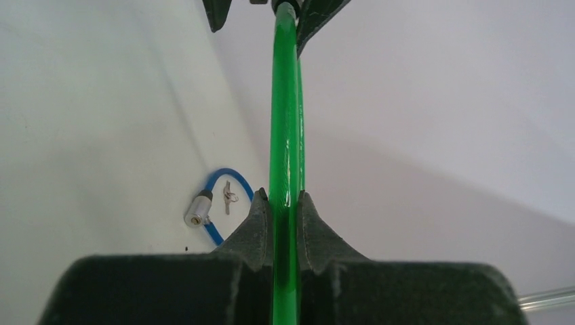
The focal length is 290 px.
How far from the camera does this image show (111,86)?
0.327m

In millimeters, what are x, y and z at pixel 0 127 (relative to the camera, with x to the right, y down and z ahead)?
(-209, -25, 209)

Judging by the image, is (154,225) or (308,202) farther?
(154,225)

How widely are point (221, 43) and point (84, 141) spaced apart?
19.01 inches

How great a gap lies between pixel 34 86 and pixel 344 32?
571 mm

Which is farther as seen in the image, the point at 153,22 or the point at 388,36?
the point at 388,36

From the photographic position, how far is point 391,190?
2.424 ft

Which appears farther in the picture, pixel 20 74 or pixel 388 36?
pixel 388 36

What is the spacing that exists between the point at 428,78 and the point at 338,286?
0.727 meters

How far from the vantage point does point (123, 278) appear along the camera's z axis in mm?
32

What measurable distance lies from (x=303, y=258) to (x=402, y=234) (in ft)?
2.547

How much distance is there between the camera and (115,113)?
12.63 inches

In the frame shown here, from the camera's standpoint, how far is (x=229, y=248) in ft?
0.257

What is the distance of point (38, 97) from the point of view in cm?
24.3

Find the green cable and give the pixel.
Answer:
(285, 135)

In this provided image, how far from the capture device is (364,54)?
65.5cm

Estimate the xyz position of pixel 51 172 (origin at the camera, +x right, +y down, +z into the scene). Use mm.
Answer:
(-193, 8, 234)

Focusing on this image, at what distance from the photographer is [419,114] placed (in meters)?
0.682
